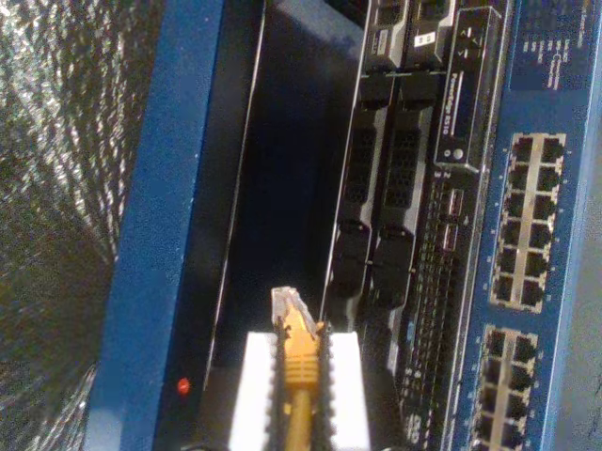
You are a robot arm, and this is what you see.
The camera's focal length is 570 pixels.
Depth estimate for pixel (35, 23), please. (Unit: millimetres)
280 millimetres
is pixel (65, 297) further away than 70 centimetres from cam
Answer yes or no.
no
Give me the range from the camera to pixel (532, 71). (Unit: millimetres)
295 millimetres
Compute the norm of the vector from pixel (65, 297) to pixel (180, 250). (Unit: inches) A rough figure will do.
4 inches
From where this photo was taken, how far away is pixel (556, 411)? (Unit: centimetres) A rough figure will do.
28 centimetres
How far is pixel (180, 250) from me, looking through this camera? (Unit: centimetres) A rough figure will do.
42 centimetres
